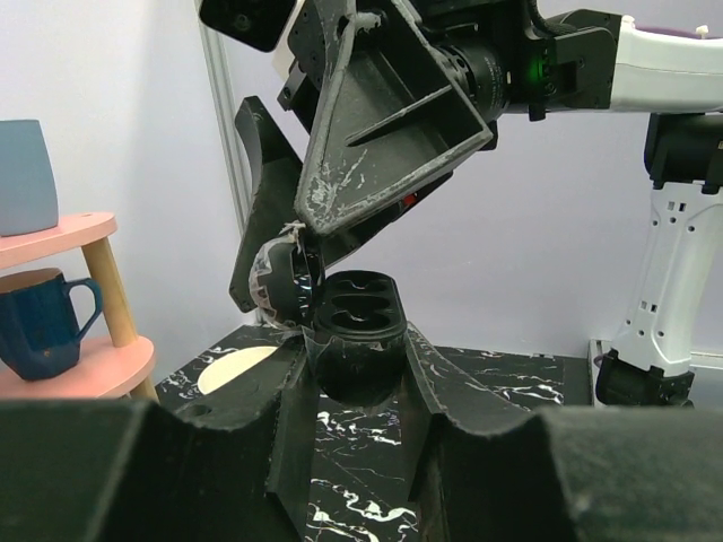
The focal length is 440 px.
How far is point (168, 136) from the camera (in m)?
0.82
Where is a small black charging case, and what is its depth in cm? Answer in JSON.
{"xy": [359, 318], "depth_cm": 12.0}
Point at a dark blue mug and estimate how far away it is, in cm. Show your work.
Position in the image: (40, 322)
Opposite edges: (50, 269), (50, 377)
Size in the image = 377 - 269 = 108 px
Real size ~ 12.2 cm
Distance from the camera = focal length * real size / size in the image = 440 * 12.2 / 108 = 49.7 cm
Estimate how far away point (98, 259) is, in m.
0.51
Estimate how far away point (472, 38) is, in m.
0.26
